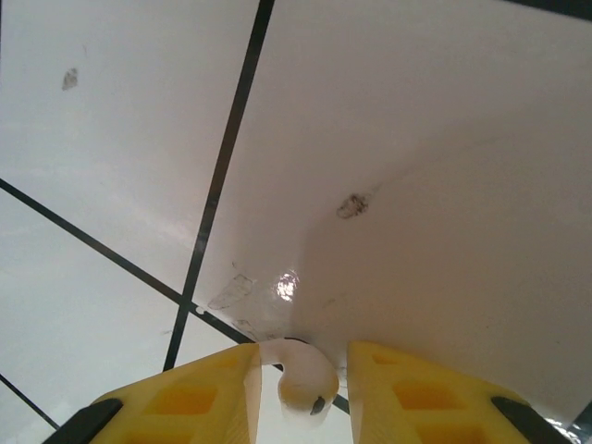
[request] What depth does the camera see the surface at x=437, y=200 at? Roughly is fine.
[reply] 0.08 m.
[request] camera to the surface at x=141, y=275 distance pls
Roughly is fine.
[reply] 0.12 m.
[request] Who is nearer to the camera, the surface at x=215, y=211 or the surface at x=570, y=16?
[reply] The surface at x=570, y=16.
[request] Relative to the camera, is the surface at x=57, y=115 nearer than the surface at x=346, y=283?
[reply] No.
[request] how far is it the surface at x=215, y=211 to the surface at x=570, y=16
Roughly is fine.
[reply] 0.09 m.
